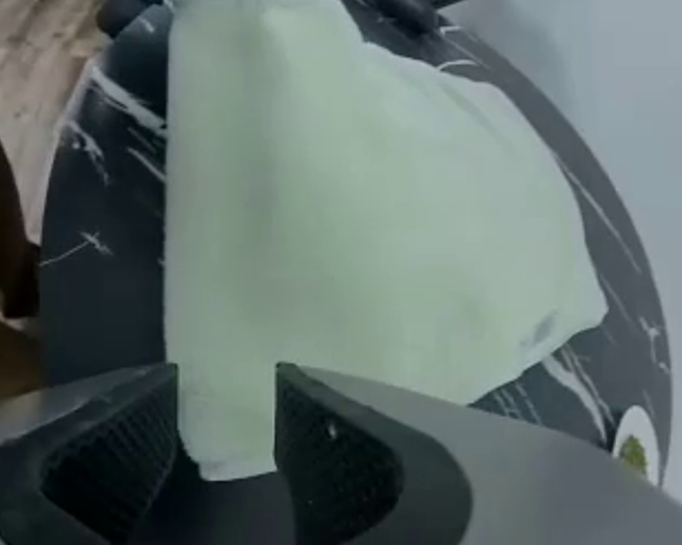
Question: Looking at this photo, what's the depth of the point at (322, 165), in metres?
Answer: 0.174

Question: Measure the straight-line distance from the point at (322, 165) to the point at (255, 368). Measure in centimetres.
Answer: 10.7

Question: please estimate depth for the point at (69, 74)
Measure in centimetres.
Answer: 78.1

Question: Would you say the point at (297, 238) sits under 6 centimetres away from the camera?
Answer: no

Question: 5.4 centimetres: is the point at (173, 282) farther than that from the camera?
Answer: yes

